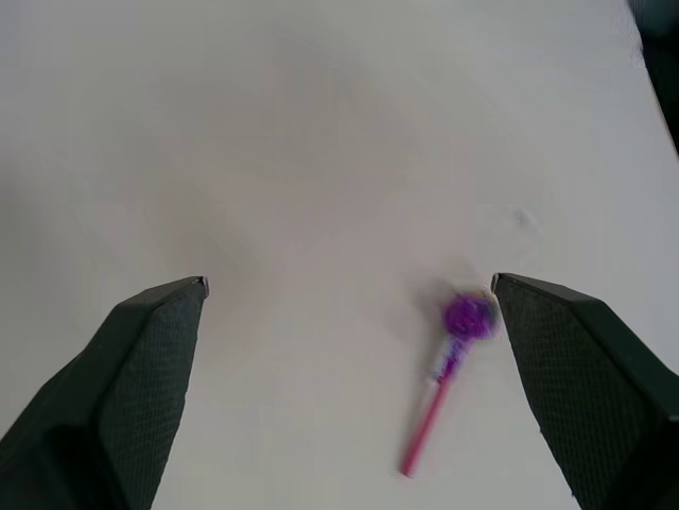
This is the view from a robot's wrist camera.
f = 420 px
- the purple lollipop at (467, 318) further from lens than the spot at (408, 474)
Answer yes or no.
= yes
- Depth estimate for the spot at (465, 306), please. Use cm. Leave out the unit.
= 22.6
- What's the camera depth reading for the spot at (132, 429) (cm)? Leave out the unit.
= 6.3
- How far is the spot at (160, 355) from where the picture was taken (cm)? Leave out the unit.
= 7.5
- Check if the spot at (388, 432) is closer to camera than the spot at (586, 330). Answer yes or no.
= no
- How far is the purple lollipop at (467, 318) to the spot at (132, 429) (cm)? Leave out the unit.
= 18.9
